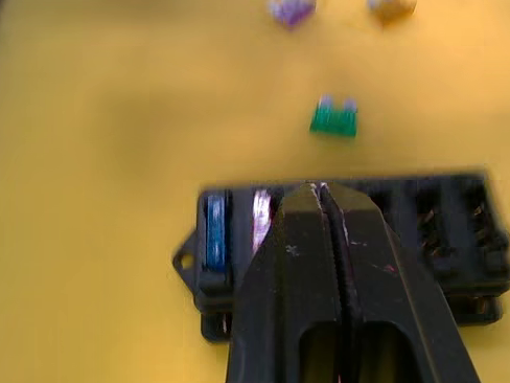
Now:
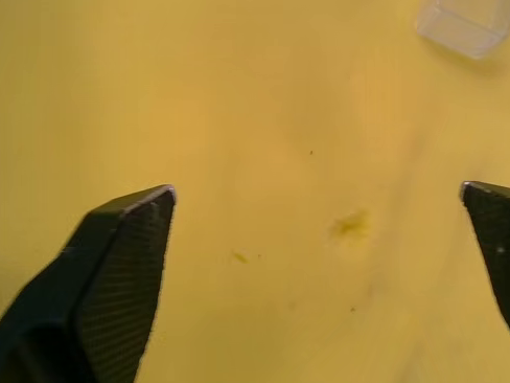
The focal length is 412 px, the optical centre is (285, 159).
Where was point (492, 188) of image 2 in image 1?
on the gripper
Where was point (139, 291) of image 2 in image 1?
on the gripper
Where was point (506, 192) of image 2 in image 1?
on the gripper
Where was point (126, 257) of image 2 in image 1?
on the gripper
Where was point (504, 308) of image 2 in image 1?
on the gripper
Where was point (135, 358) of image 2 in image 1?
on the gripper
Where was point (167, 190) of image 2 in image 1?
on the gripper
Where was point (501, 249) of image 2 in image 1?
on the gripper
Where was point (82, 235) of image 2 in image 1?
on the gripper
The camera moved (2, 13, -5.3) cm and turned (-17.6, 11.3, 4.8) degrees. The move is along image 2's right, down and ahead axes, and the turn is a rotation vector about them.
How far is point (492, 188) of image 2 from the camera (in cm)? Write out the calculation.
Match in image 1: it moves with the camera, so can't triangulate
Depth: about 9.4 cm
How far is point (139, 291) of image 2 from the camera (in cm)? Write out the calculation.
Match in image 1: it moves with the camera, so can't triangulate
Depth: about 7.8 cm
